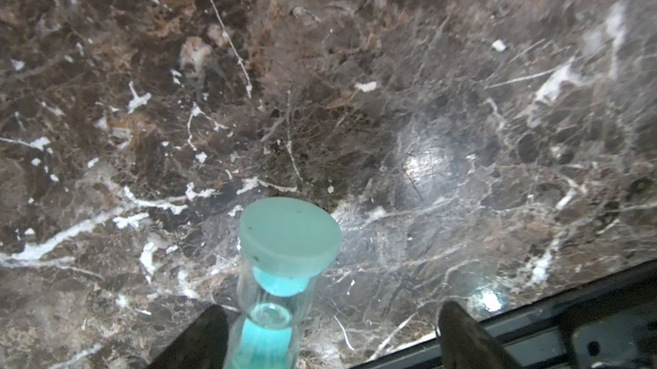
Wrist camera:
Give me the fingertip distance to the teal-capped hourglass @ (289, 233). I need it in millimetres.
33

